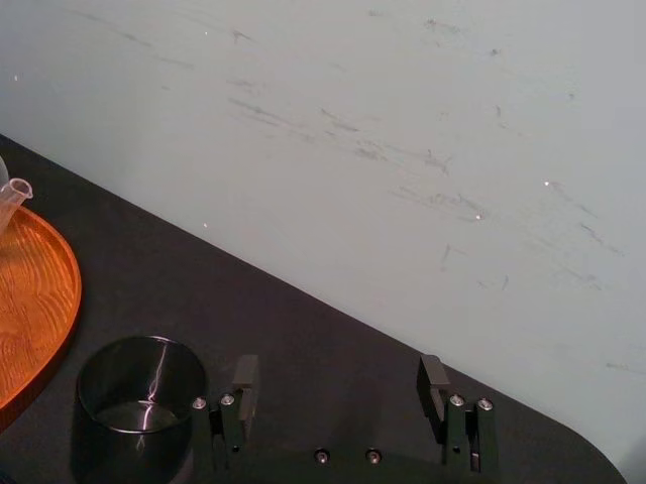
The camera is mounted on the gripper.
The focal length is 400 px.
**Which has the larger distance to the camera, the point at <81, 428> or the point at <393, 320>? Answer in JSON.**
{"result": "point at <393, 320>"}

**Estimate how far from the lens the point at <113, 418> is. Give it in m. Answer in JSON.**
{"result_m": 0.245}

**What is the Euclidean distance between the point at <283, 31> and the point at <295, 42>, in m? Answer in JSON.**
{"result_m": 0.015}

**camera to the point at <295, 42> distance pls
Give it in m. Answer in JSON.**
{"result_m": 0.368}

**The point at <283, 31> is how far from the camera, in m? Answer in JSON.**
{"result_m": 0.368}

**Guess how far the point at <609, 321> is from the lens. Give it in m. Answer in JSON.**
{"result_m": 0.366}

